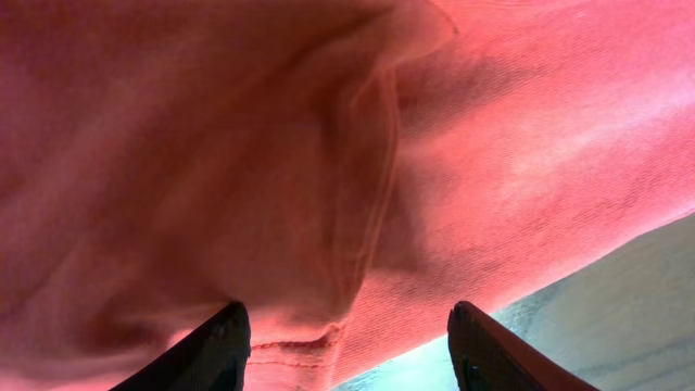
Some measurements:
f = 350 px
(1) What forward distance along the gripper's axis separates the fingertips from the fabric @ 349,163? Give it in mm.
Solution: about 21 millimetres
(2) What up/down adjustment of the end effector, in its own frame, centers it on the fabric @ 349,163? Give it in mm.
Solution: 37 millimetres up
